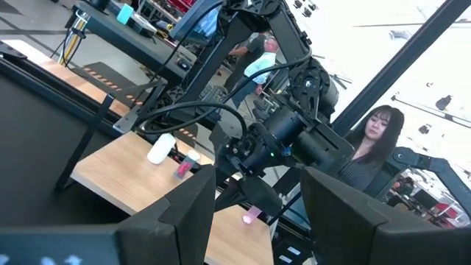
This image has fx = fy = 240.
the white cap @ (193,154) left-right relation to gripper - left
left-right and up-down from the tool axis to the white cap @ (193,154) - 0.104m left, 0.157m down
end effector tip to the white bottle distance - 0.399m
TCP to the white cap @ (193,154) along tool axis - 0.363m
